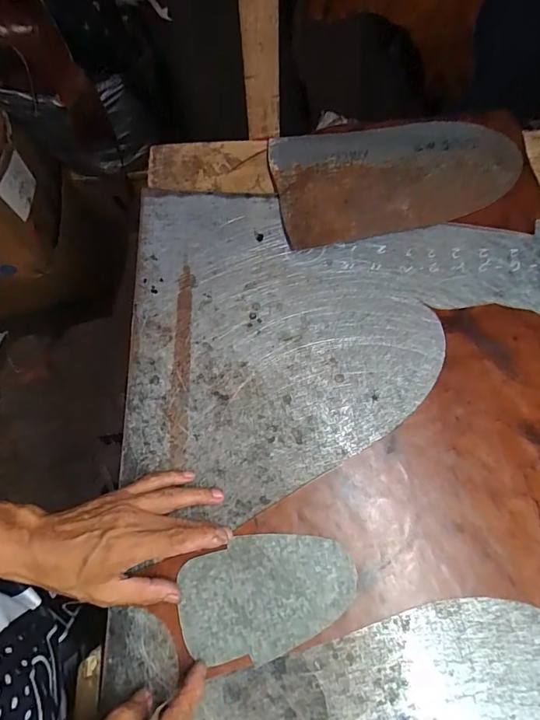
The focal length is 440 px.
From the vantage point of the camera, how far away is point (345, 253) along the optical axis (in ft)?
1.620

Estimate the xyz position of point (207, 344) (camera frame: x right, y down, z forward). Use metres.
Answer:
(-0.065, -0.016, 0.462)

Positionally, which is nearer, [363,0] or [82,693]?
[82,693]

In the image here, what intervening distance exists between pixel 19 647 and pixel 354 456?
0.305 m

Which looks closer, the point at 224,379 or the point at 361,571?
the point at 361,571

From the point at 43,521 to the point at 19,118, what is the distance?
1.156 m

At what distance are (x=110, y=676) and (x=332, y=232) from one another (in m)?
0.468

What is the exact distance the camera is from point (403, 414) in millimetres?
439

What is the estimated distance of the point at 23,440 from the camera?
54.79 inches

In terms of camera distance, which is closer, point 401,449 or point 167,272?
point 401,449

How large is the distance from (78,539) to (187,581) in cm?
10.2

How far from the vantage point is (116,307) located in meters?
1.374

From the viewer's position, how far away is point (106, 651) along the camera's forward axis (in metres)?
0.367

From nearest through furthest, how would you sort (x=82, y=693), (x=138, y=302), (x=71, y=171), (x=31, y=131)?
(x=82, y=693)
(x=138, y=302)
(x=31, y=131)
(x=71, y=171)

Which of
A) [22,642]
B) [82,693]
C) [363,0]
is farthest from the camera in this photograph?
[363,0]

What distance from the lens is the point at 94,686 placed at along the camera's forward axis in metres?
0.365

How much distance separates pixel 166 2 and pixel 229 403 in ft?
3.549

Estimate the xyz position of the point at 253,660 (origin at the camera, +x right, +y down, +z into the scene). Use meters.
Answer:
(-0.014, 0.250, 0.367)

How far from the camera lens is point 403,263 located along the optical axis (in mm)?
491

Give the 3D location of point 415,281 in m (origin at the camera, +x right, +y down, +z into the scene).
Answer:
(0.159, -0.087, 0.486)

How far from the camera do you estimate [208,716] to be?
35.7 cm

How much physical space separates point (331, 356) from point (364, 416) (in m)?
0.070

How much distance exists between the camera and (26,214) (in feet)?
3.778
